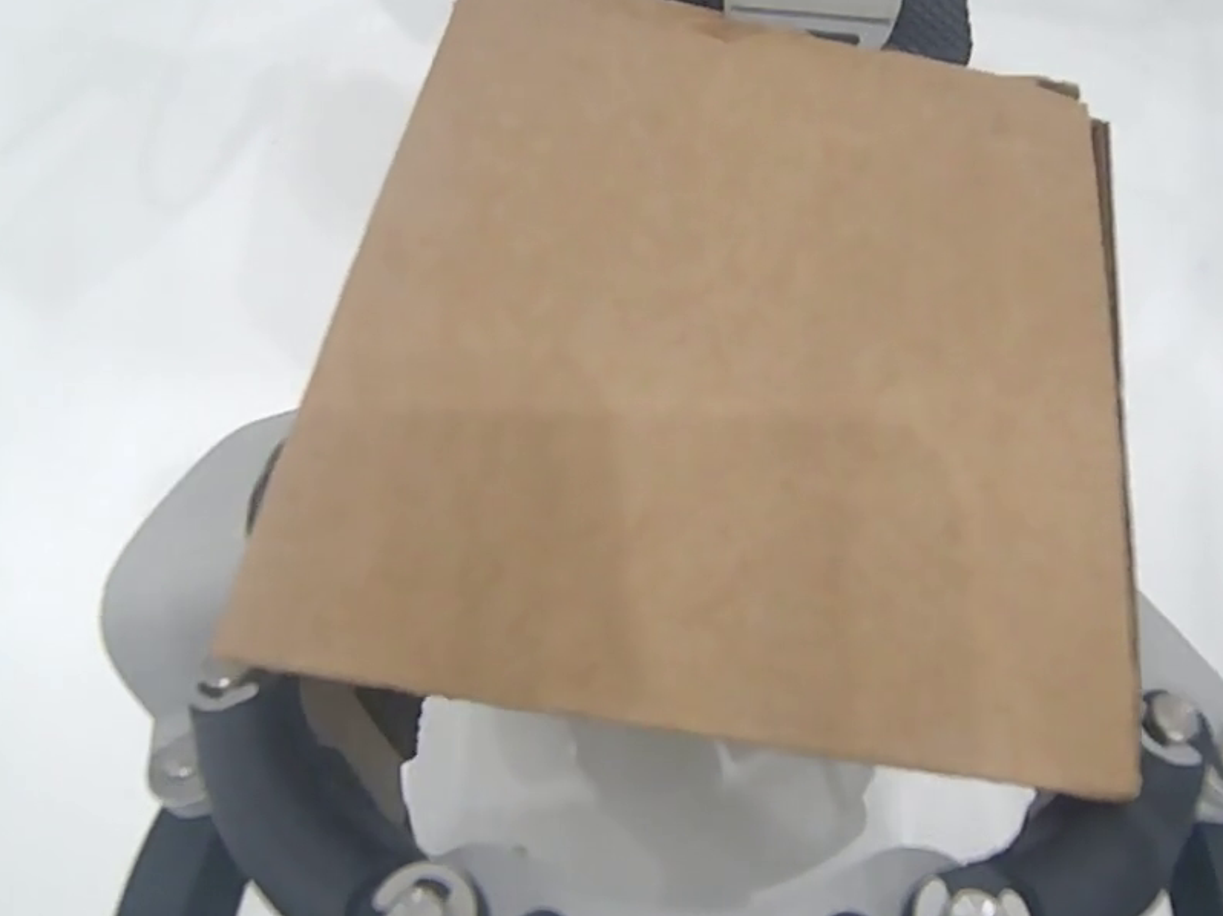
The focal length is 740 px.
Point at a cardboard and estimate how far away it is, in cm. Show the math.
Pixel: (711, 394)
Endpoints: (337, 307), (1120, 438)
Size in the image = √((1120 - 337)² + (438 - 307)²) = 794 px
Real size ≈ 8.7 cm
Depth = focal length · real size / size in the image = 740 · 8.7 / 794 = 8.1 cm
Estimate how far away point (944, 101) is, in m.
0.096
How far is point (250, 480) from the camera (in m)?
0.088
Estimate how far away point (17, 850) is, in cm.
13.1
